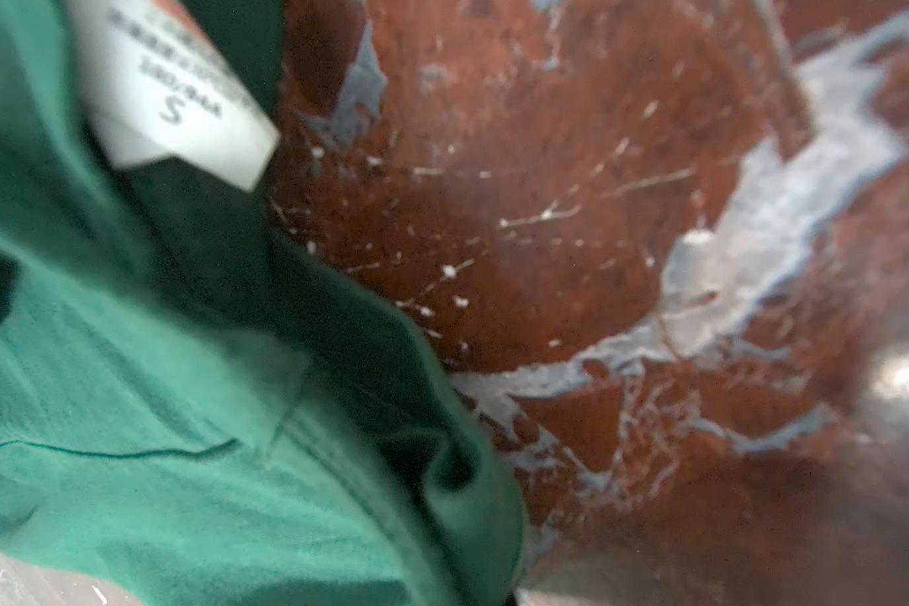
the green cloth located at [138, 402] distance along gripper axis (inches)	0.6
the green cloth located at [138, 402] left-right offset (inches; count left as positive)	2.7
